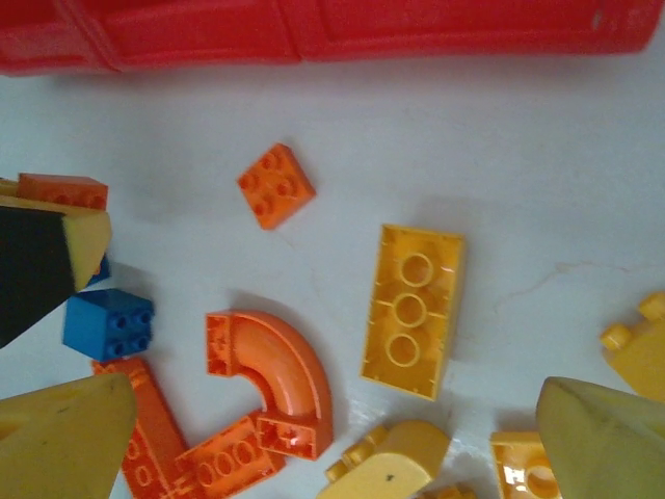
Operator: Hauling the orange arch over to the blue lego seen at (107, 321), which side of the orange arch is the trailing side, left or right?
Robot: Right
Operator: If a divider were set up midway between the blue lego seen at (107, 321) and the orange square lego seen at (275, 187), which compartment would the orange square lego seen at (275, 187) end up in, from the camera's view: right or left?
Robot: Right
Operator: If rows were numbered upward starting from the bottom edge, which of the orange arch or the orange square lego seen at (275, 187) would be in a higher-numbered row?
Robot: The orange square lego
